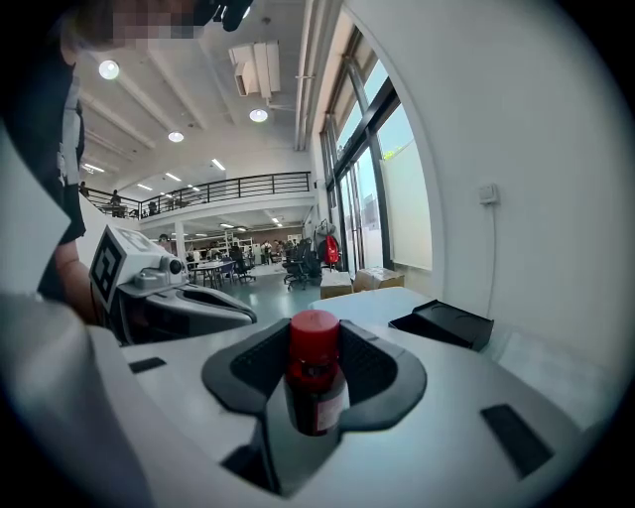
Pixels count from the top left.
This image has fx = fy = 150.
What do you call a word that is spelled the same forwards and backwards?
It is called a palindrome.
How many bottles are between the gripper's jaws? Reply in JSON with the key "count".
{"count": 1}
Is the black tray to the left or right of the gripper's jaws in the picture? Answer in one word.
Right
Distance between the small dark bottle at (316,382) and the box at (444,324) please
0.49 m
Looking at this photo, is the box at (444,324) or the small dark bottle at (316,382) farther from where the picture was taken?
The box
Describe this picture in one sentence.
A gripper's dark jaws surround a small dark bottle with a red cap, in a bright, high-ceilinged workspace with tall windows, desks and a railed upper level.
